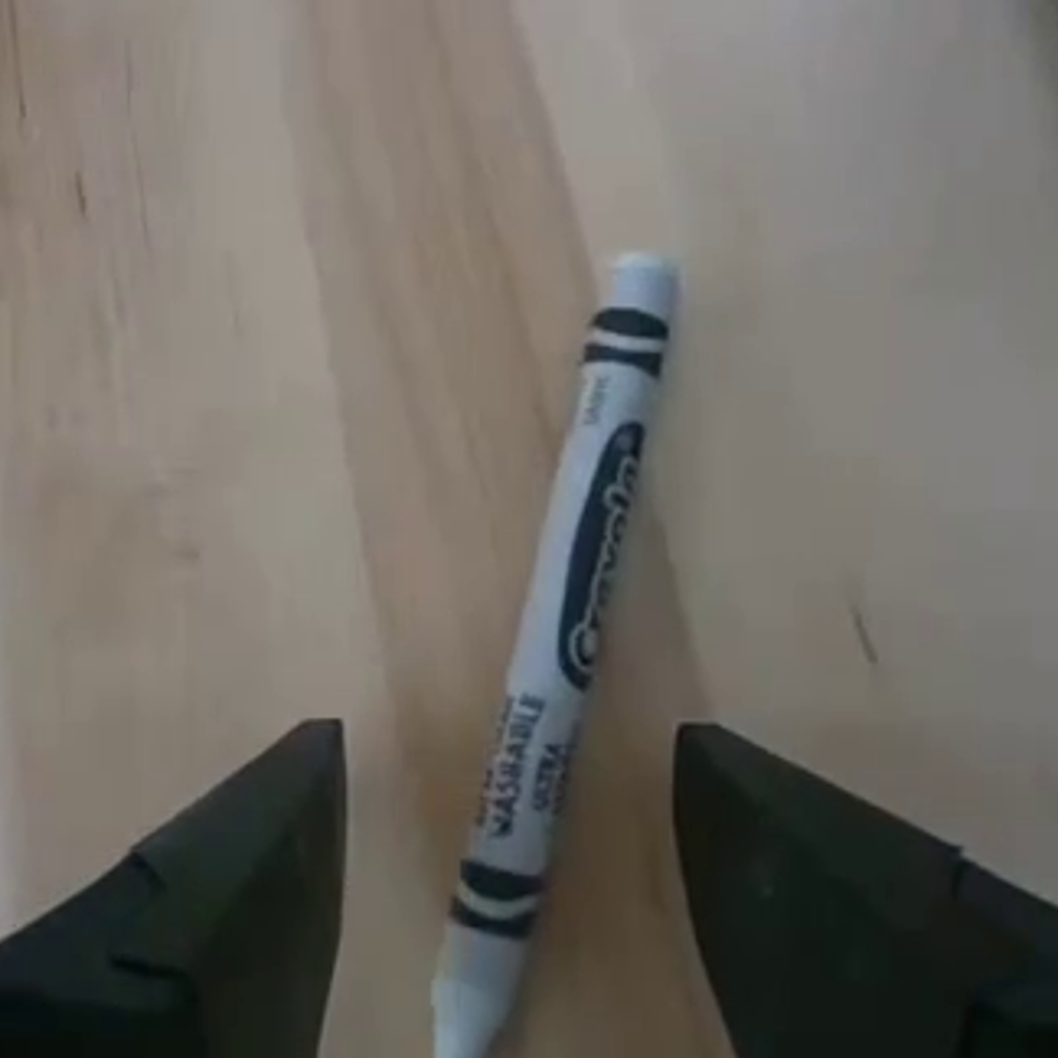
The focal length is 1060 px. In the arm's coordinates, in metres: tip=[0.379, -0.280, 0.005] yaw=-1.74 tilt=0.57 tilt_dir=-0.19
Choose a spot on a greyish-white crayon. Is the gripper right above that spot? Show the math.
Greyish-white crayon: pixel (556, 677)
Going straight down, the gripper lands at: (515, 768)
Gap right in the picture: about 0.004 m
Gap up in the picture: about 0.009 m
Picture right, in the arm's axes = (cos(yaw), sin(yaw)) = (cos(-1.74), sin(-1.74)) = (-0.168, -0.986)
Picture up, in the arm's axes = (-sin(yaw), cos(yaw)) = (0.986, -0.168)
Move = gap right * picture right + gap up * picture up = 0.004 * (-0.168, -0.986) + 0.009 * (0.986, -0.168) = (0.008, -0.005) m
New position = tip + move = (0.379, -0.280) + (0.008, -0.005) = (0.387, -0.285) m
Distance to move = sqrt(0.008^2 + (-0.005)^2) = 0.009 m
Lined up (within 0.02 m)? 0.009 < 0.02, so yes
